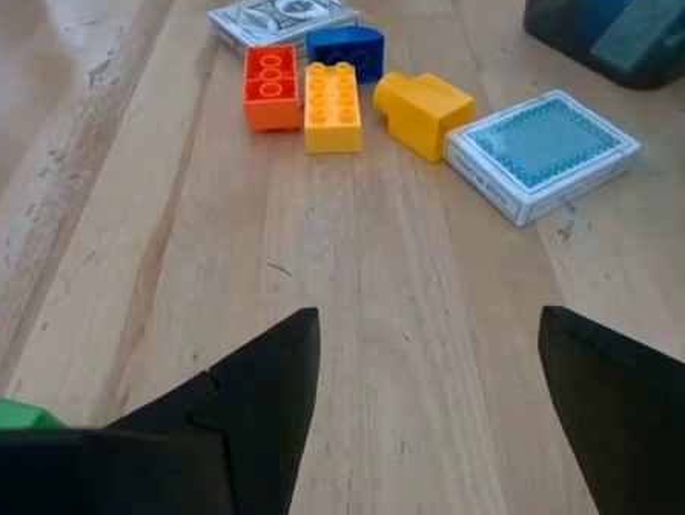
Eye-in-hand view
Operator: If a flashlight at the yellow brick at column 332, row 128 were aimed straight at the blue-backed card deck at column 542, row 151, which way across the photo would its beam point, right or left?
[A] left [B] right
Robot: [B] right
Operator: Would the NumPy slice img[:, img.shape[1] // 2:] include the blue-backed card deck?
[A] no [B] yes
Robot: [B] yes
